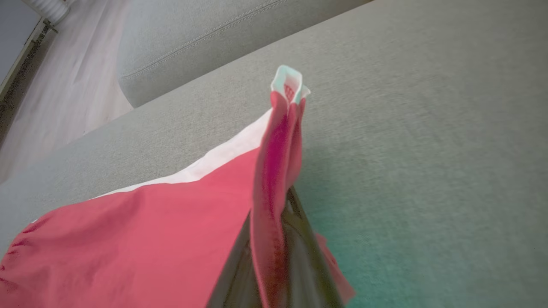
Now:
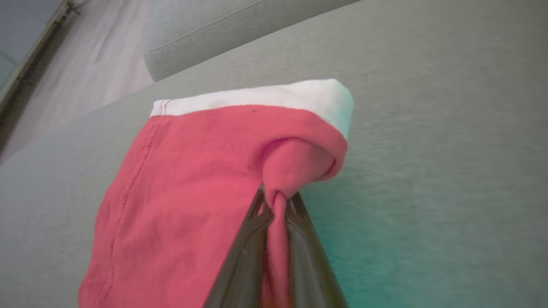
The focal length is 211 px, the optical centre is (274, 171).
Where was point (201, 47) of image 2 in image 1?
[173, 71]
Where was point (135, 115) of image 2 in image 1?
[106, 152]
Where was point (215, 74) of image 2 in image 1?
[181, 109]
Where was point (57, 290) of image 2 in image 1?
out of view
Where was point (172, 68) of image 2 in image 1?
[147, 92]
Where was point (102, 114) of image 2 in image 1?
[77, 150]
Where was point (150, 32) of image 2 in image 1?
[122, 58]
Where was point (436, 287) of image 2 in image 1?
out of view
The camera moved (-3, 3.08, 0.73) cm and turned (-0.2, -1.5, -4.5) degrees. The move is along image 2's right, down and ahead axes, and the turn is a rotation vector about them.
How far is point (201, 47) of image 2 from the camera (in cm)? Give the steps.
Match in image 1: (173, 71)
Lens distortion: small
With the camera's turn undone = (173, 71) rotated by (0.2, 1.5, 4.5) degrees = (188, 64)
Disparity in y = 64 − 47 = 17 px
Pixels from centre = 64 − 171 = -107 px
Depth = (focal length × move down − pixels from centre × move ahead) / disparity = (211 × 3.08 − (-107) × 0.73) / 17 = (649.88 − (-78.11)) / 17 = 727.99 / 17 = 42.8 cm
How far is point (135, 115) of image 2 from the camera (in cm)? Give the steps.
Match in image 1: (106, 152)
Lens distortion: small
With the camera's turn undone = (106, 152) rotated by (0.2, 1.5, 4.5) degrees = (117, 139)
Disparity in y = 139 − 115 = 24 px
Pixels from centre = 139 − 171 = -32 px
Depth = (focal length × move down − pixels from centre × move ahead) / disparity = (211 × 3.08 − (-32) × 0.73) / 24 = (649.88 − (-23.36)) / 24 = 673.24 / 24 = 28.1 cm
